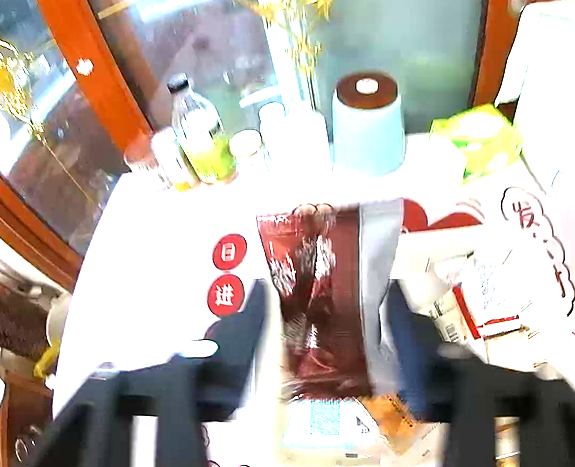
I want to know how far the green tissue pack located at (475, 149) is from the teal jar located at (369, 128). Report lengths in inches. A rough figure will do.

6

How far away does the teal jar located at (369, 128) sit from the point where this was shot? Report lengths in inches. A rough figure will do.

16

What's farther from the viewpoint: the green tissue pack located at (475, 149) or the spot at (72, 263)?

spot at (72, 263)

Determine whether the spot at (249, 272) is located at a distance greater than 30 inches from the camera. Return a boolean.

False

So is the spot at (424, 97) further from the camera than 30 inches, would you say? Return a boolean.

False

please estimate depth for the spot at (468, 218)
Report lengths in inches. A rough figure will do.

16

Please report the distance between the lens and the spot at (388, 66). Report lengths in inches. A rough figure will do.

18

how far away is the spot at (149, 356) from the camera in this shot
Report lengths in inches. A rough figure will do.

16

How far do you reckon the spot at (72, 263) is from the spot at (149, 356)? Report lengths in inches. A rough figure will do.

38

